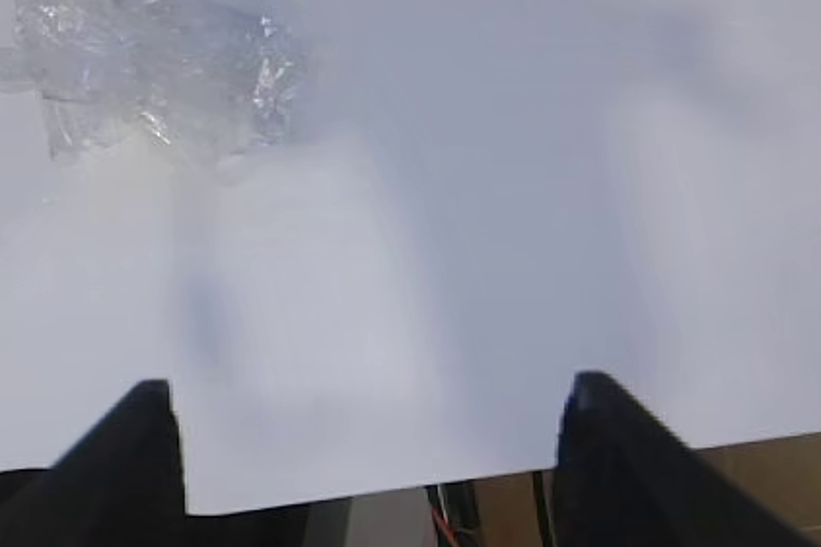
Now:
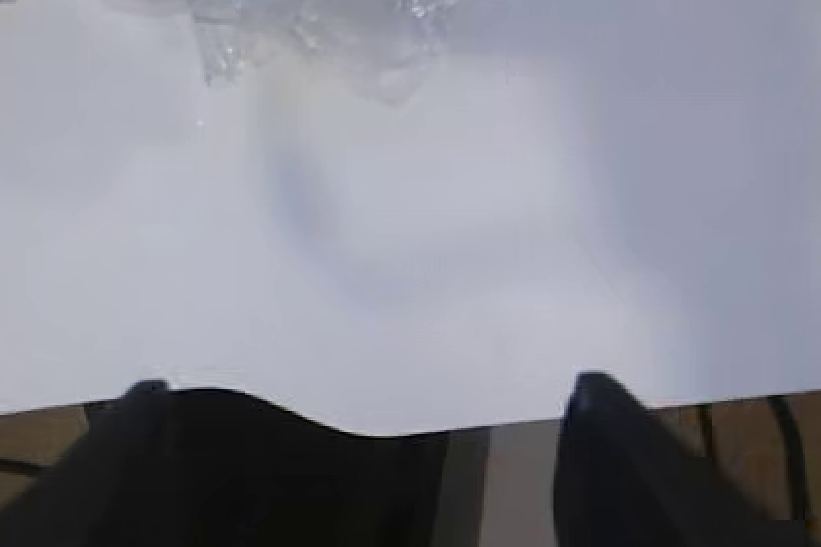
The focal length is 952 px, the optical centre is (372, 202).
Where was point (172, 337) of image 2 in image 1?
[3, 412]
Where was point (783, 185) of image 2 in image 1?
[579, 271]
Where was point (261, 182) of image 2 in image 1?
[103, 256]
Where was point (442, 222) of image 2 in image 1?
[275, 299]
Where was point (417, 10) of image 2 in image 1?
[257, 102]
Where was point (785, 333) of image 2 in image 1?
hidden
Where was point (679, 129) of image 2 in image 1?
[490, 217]
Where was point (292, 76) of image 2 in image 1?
[139, 157]
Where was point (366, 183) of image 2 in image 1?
[205, 260]
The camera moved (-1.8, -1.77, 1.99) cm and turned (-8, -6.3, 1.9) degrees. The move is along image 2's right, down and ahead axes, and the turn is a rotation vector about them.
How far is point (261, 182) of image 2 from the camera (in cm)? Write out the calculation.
In image 1: (103, 256)
Lens distortion: small
Corrected for the turn = (103, 256) rotated by (8, 6.3, -1.9) degrees = (213, 130)
Disparity in y = 130 - 182 = -52 px
Pixels from centre = 130 - 202 = -72 px
Depth = (focal length * move down - pixels from centre * move ahead) / disparity = (952 * (-1.77) - (-72) * 1.99) / (-52) = (-1685.04 - (-143.28)) / (-52) = -1541.76 / (-52) = 29.6 cm
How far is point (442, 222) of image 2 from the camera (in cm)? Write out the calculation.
In image 1: (275, 299)
Lens distortion: small
Corrected for the turn = (275, 299) rotated by (8, 6.3, -1.9) degrees = (381, 167)
Disparity in x = 381 - 442 = -61 px
Pixels from centre = 381 - 372 = 9 px
Depth = (focal length * move right - pixels from centre * move ahead) / disparity = (952 * (-1.8) - 9 * 1.99) / (-61) = (-1713.6 - 17.91) / (-61) = -1731.51 / (-61) = 28.4 cm
